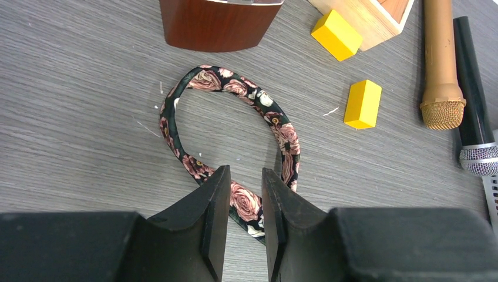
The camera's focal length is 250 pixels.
Relative to the fabric located at (208,79), the white basket located at (490,180) is on the right in the image.
The vertical direction in the picture that takes the white basket located at (490,180) to the fabric located at (208,79) is up.
Distance to the camera of the fabric located at (208,79), compared with the white basket located at (490,180): closer.
